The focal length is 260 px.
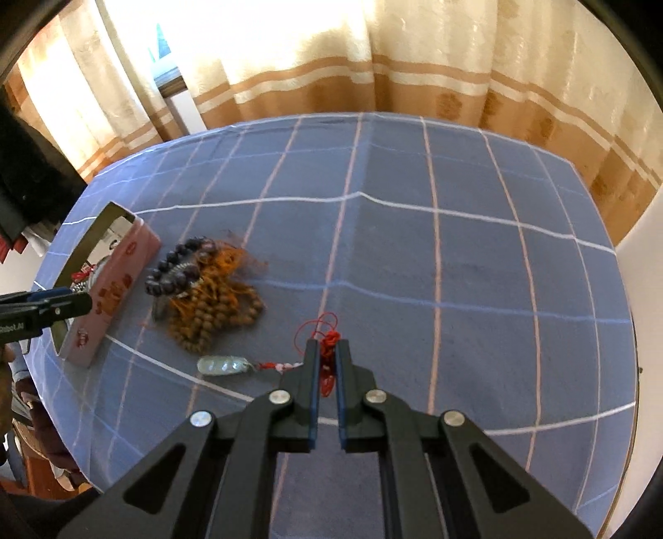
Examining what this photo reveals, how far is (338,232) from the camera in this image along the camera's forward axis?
0.698 ft

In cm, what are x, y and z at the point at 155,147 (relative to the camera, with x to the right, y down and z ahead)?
(-36.7, -29.3, 40.4)

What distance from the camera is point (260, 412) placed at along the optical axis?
0.219ft

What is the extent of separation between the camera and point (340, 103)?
0.604 metres

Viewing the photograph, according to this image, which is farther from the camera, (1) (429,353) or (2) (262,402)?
(1) (429,353)

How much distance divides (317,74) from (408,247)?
0.649 m

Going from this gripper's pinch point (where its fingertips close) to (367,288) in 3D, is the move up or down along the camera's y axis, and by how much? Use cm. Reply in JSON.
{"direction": "up", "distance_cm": 3.2}

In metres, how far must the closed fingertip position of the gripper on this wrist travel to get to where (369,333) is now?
0.051

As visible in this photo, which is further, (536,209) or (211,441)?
(536,209)

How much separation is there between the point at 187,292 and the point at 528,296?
0.281 m

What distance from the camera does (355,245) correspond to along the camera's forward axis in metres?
0.204

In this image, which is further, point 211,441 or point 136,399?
point 136,399

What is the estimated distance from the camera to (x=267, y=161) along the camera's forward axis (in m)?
0.287

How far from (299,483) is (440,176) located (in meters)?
0.298

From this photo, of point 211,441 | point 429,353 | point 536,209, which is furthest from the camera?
point 536,209

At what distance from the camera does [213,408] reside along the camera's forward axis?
0.526ft

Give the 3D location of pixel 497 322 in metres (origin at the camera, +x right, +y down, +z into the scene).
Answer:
(0.130, 0.030, 0.156)

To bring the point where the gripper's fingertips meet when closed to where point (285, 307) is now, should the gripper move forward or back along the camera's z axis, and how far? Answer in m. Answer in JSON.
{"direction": "forward", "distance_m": 0.060}

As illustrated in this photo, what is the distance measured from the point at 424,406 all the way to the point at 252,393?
11.7 cm

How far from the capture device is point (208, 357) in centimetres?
17.9

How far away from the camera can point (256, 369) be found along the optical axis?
170 mm

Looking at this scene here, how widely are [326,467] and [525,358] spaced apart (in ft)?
0.527

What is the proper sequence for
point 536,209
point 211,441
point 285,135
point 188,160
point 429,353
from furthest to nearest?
point 188,160 > point 285,135 > point 536,209 > point 429,353 > point 211,441

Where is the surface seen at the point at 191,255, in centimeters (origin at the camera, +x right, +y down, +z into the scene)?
(-13.7, -2.8, 23.6)

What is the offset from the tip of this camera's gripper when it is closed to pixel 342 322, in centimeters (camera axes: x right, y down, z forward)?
(1.2, -0.9, 4.8)

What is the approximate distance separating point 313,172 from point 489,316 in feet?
0.731

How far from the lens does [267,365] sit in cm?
17.0
